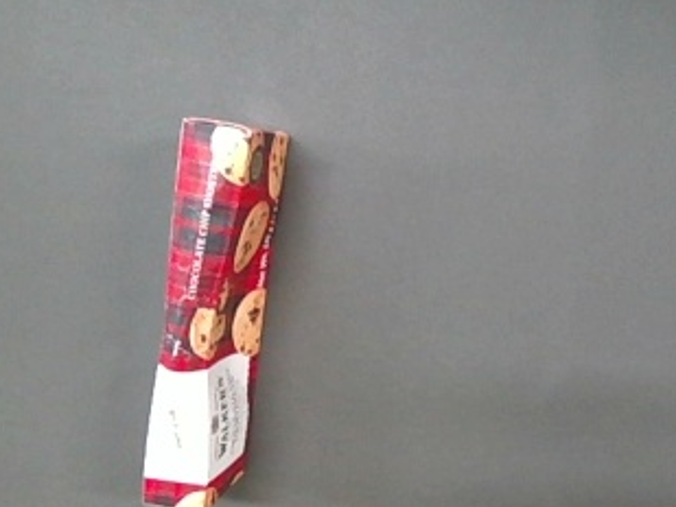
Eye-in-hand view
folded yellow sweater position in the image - Folded yellow sweater not visible
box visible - True
